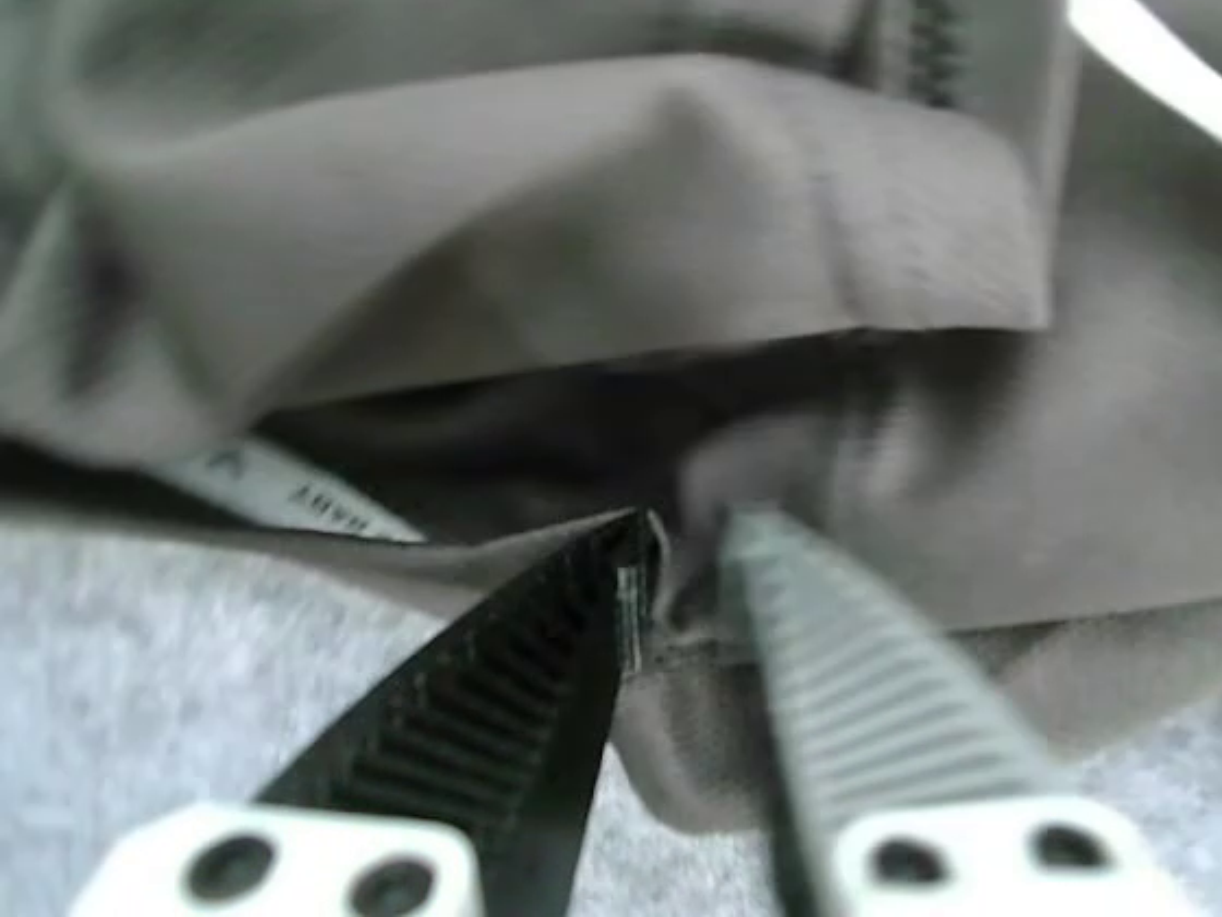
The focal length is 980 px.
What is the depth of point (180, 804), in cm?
15.6
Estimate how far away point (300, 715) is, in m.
0.15
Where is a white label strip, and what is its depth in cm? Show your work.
Position in the image: (249, 479)
Edge pixels: (275, 527), (303, 461)
Size in the image = √((303 - 275)² + (527 - 461)²) = 72 px
Physical size ≈ 1.1 cm
Distance from the camera = focal length · physical size / size in the image = 980 · 1.1 / 72 = 15.0 cm
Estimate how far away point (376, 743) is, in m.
0.09
